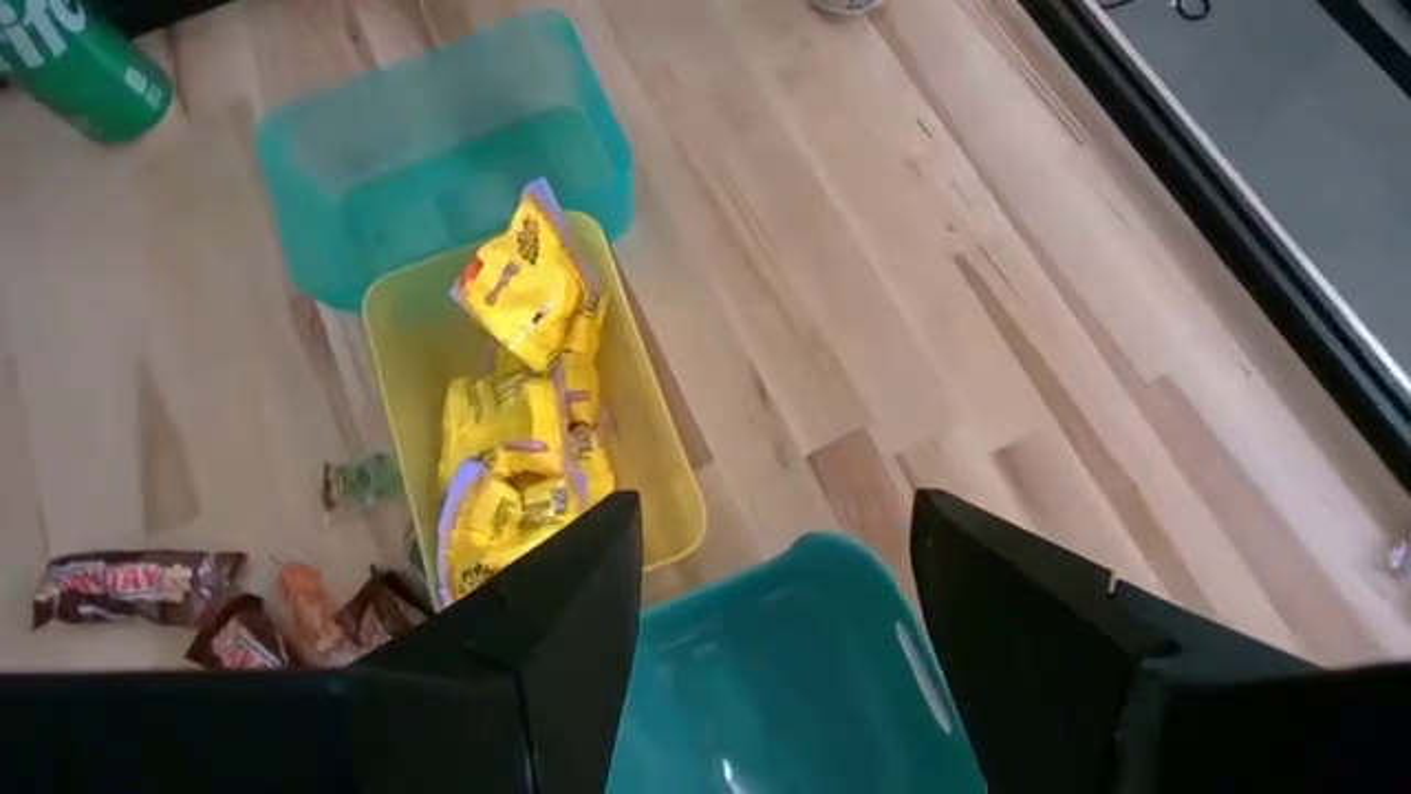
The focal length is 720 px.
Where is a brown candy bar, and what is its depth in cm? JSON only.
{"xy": [104, 585], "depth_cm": 35.8}
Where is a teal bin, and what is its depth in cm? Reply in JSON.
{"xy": [404, 153], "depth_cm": 45.2}
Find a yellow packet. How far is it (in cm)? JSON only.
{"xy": [516, 290], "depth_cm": 34.9}
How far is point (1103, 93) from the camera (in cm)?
44.8
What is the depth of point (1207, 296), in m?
0.41
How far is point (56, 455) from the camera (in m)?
0.41
